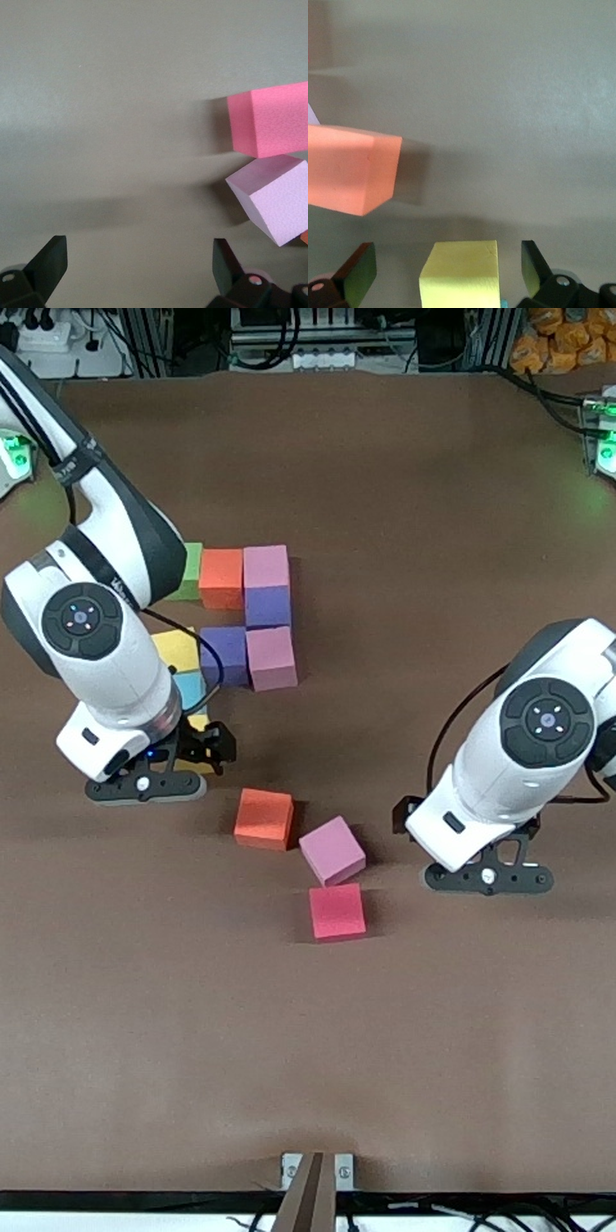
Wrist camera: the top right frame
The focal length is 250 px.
**Question:** Compute the distance along the gripper's forward axis from the finger tips to the yellow block @ (460, 272). Round it. Say it as you would aloud.
**Answer:** One centimetre

